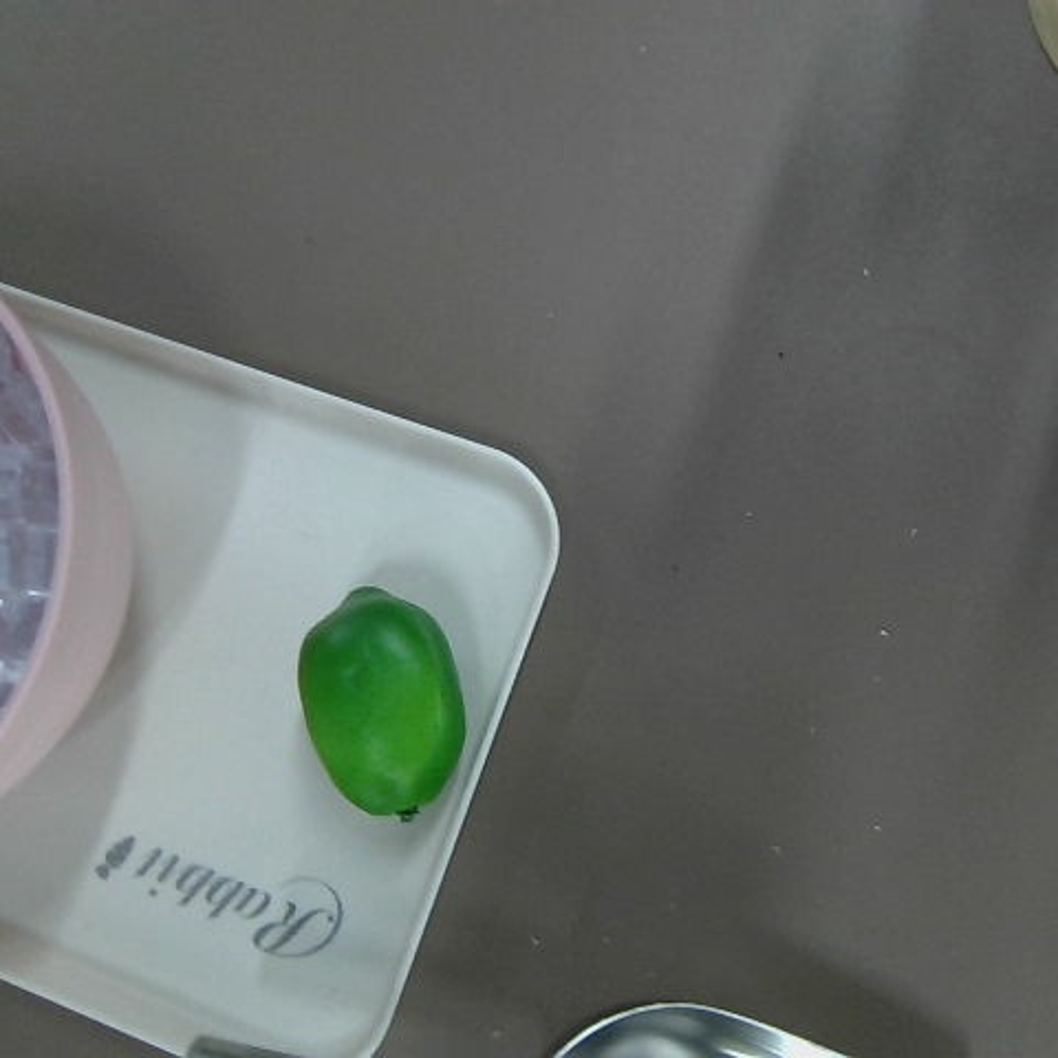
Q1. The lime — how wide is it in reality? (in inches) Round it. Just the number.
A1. 2

